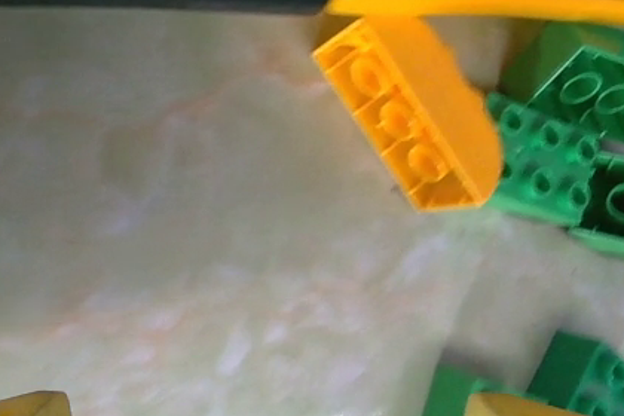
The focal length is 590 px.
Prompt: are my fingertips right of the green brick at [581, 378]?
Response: no

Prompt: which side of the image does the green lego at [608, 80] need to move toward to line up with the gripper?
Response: left

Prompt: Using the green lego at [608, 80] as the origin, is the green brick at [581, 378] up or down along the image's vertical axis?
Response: down

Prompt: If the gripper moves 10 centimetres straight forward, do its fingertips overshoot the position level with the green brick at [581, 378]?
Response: yes

